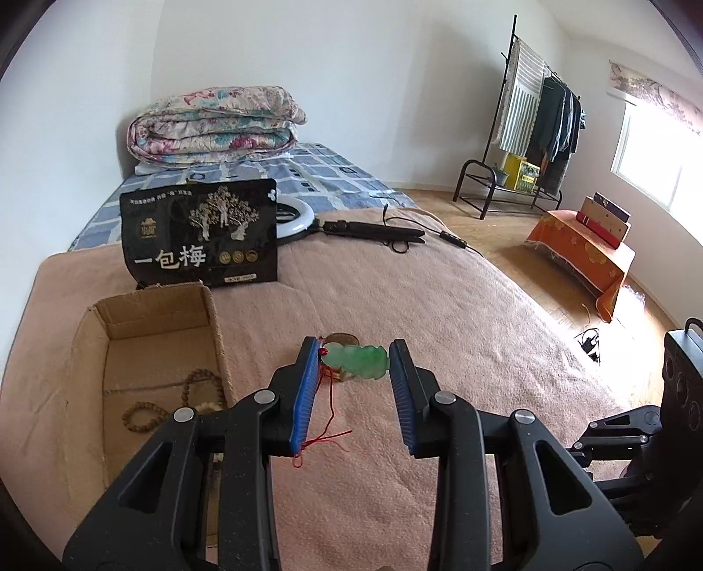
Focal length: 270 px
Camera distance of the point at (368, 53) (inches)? 49.2 inches
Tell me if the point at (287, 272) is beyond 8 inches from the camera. Yes
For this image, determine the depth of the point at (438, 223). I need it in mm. 692 millimeters
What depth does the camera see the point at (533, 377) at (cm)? 30.9 centimeters
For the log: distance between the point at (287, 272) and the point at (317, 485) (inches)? 12.3 inches
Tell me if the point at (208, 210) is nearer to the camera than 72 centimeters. Yes
